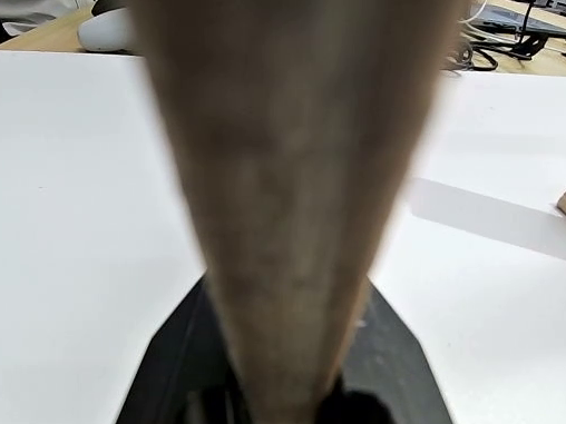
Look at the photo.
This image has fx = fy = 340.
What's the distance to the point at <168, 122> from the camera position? It's 1.4 inches away.
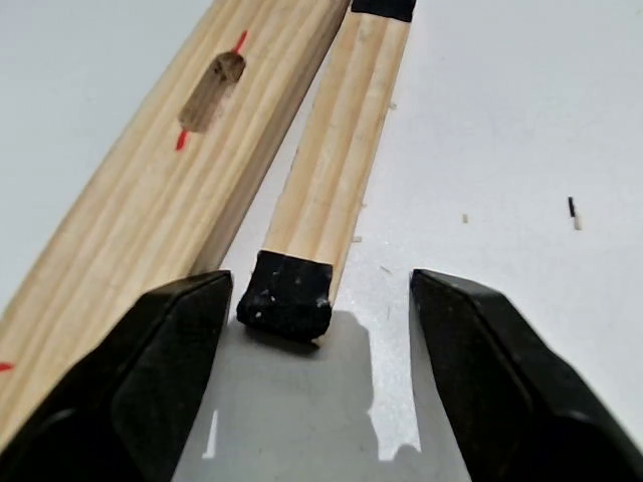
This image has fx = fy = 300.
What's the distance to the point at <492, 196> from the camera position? It's 4.2 inches away.
